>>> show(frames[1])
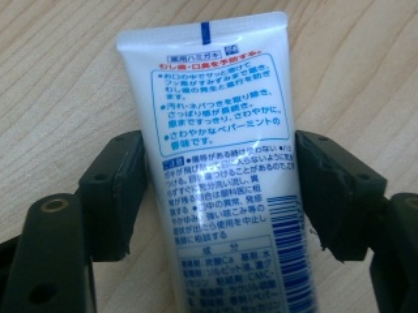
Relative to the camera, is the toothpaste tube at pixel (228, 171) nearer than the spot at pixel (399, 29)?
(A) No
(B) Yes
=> B
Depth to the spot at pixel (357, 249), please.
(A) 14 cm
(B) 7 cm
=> B
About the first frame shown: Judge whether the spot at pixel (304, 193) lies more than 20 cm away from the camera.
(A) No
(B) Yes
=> A
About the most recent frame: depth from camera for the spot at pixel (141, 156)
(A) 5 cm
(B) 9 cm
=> B
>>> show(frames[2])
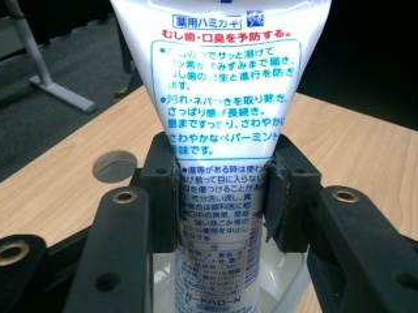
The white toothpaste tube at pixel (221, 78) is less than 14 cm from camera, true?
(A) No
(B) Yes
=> B
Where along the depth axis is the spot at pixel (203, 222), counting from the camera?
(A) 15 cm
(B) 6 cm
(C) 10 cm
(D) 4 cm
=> C
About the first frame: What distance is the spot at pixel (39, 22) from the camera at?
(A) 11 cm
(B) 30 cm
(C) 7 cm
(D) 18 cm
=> A
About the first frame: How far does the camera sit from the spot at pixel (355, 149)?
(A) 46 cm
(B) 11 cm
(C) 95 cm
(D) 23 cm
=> B
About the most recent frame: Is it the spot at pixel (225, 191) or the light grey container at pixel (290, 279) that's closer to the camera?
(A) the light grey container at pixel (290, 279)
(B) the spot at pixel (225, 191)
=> B
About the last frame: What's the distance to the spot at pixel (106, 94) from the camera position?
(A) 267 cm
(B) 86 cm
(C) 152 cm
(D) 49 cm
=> C
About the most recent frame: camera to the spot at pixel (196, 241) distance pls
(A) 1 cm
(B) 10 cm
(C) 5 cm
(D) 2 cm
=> B
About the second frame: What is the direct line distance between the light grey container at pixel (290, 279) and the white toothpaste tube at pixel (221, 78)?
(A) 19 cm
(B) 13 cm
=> A
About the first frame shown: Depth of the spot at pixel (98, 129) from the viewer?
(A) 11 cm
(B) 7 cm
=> A
